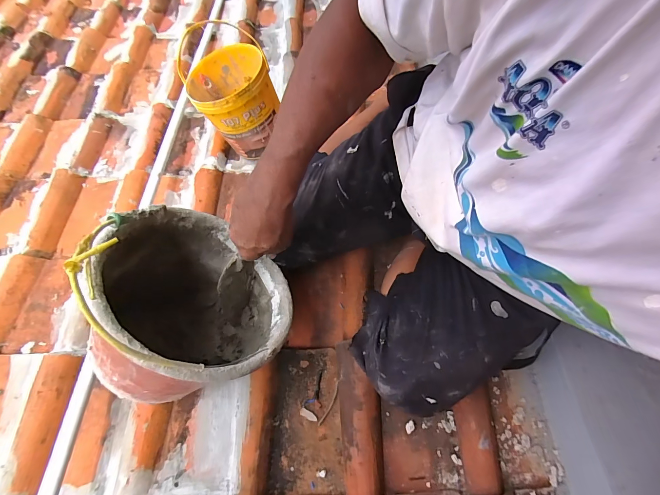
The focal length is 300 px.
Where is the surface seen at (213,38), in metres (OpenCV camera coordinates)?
(-0.411, -0.738, 1.073)

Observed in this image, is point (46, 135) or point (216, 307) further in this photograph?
point (46, 135)

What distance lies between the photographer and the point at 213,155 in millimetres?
786

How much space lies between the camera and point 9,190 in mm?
754

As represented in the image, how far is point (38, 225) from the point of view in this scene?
26.92 inches

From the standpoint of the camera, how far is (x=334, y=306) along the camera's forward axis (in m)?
0.62

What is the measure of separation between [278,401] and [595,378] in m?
0.50

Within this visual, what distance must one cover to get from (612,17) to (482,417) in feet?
1.73

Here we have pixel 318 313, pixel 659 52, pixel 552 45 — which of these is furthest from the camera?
pixel 318 313

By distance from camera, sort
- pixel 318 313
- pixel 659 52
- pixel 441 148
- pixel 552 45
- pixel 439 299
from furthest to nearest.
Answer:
pixel 318 313 → pixel 439 299 → pixel 441 148 → pixel 552 45 → pixel 659 52

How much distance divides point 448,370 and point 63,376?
2.104 ft

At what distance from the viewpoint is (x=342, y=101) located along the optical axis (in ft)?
1.11

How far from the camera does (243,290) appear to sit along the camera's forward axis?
527mm

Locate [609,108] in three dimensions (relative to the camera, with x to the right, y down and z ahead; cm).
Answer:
(13.2, -6.6, 14.4)

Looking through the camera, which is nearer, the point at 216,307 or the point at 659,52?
the point at 659,52

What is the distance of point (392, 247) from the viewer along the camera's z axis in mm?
675

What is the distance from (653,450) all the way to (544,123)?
1.710ft

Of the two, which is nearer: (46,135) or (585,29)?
(585,29)

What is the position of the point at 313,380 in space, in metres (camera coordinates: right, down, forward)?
(-0.029, 0.239, 0.546)

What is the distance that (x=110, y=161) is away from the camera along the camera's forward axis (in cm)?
81.9

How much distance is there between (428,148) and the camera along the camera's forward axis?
335mm

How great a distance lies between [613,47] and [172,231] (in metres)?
0.54

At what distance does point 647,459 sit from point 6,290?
3.643 ft
